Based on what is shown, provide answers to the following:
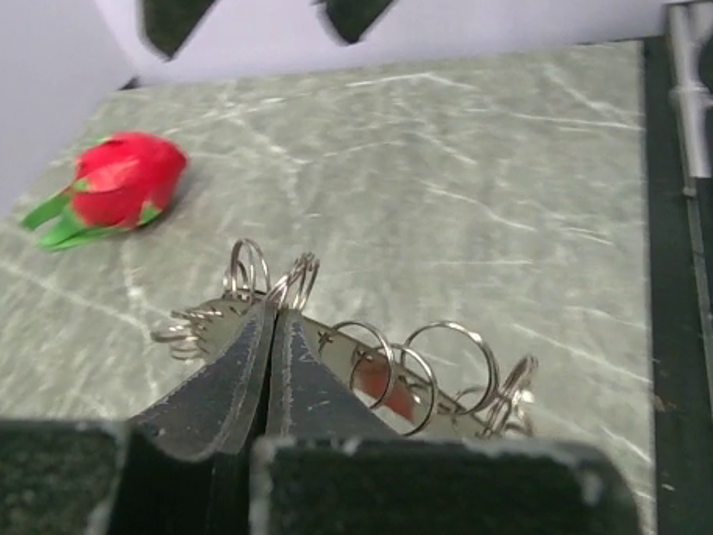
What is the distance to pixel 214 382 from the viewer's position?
9.5 centimetres

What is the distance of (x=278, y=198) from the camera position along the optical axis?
611 mm

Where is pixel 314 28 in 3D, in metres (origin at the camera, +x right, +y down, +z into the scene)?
(-0.054, -0.307, 0.774)

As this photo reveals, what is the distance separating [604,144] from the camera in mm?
551

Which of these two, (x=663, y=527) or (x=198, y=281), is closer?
(x=663, y=527)

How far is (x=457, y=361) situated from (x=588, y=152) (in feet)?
0.79

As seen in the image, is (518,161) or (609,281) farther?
(518,161)

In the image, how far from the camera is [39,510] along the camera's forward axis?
30 mm

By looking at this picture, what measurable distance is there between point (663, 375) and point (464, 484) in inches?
16.37

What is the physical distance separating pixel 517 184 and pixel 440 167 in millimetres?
75

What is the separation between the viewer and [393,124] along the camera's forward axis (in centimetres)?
64.8

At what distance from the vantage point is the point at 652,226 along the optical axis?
48.1 centimetres

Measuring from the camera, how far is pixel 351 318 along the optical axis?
0.49m

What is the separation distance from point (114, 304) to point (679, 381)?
0.46 meters

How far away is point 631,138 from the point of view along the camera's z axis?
54.7cm

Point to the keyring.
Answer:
[431,372]

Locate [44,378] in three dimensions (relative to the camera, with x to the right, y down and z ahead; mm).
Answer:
(-277, 99, 522)

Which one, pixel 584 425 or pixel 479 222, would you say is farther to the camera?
pixel 479 222
